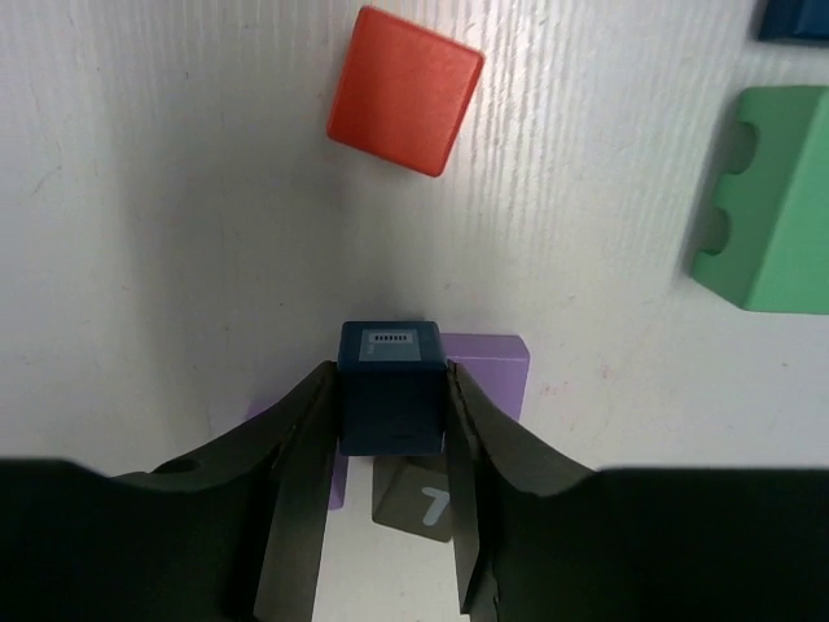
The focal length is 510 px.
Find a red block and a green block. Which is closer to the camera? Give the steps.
Red block: pixel (407, 83), depth ≈ 11.4 cm
Green block: pixel (770, 268), depth ≈ 13.8 cm
Depths: 11.4 < 13.8
Answer: red block
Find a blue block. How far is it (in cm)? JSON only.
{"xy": [393, 362], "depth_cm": 13.8}
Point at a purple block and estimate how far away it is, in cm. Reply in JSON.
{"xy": [496, 359], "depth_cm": 16.1}
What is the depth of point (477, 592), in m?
0.079
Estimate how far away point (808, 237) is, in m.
0.134
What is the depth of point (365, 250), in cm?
16.0
